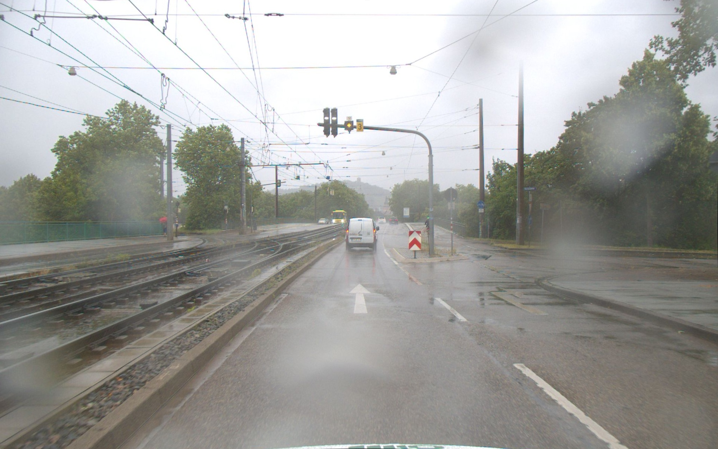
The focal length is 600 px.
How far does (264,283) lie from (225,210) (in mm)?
63445

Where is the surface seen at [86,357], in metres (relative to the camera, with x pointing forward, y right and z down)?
(6.91, -3.19, 1.49)

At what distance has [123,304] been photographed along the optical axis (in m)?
11.5

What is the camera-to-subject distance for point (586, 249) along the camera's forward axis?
35916 millimetres

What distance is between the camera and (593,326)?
9.17 metres

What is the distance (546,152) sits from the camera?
166ft

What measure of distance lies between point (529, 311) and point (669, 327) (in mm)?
2286

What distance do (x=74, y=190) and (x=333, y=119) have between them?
3456 centimetres

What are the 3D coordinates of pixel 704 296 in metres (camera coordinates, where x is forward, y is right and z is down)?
(11.98, 6.74, 1.42)

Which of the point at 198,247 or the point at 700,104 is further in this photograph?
the point at 700,104

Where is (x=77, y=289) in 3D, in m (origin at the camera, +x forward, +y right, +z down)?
(13.83, -6.57, 1.48)

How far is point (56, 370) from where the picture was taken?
6203mm

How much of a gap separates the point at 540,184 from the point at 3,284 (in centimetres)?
3790

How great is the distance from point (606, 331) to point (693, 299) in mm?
3723

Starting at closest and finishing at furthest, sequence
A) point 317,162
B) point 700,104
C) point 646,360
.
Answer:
point 646,360
point 317,162
point 700,104

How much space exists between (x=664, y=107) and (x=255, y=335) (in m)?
40.0

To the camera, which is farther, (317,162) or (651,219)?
(651,219)

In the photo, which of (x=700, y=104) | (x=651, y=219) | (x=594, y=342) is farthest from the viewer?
(x=651, y=219)

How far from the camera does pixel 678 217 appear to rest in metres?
41.1

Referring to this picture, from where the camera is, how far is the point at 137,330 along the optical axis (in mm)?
8272

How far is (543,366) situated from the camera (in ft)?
22.2

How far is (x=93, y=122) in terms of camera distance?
67464mm

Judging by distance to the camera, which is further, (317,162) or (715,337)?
(317,162)
